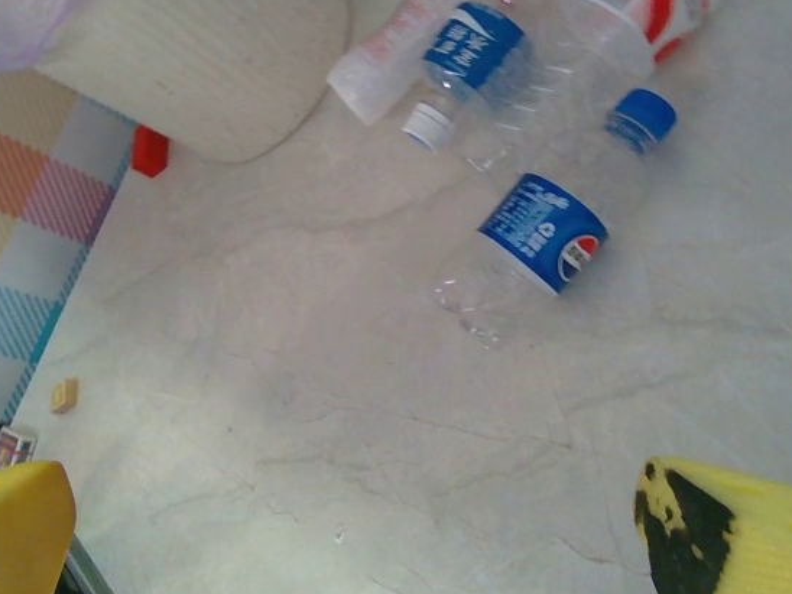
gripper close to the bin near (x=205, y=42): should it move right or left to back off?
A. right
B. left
A. right
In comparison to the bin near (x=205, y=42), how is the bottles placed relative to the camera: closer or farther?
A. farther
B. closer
B. closer
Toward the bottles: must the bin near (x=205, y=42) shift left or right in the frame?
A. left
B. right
B. right
